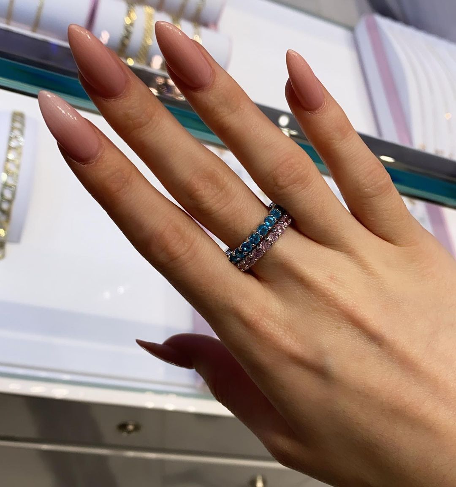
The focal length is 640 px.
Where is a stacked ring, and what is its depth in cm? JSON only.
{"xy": [260, 238], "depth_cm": 18.3}
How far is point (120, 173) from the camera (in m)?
0.174
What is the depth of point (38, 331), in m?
0.229
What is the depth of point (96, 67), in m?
0.165
